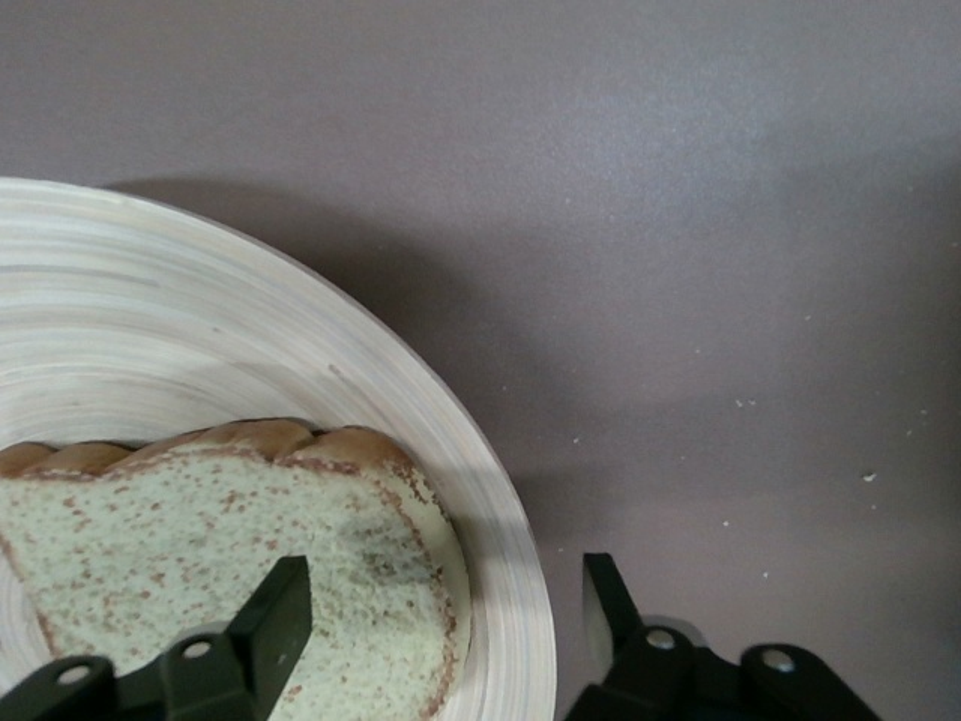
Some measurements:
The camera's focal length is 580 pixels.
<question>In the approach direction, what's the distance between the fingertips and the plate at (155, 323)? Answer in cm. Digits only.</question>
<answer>1.5</answer>
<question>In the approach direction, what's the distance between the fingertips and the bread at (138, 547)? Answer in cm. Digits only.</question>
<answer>1.5</answer>
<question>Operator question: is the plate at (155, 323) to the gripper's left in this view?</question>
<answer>Yes.</answer>
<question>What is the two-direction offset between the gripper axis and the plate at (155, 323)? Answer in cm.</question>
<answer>left by 8.6 and up by 7.0</answer>
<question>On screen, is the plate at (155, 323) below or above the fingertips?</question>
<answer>Above.</answer>
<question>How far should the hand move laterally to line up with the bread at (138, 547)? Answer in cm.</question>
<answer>left by 9.6</answer>
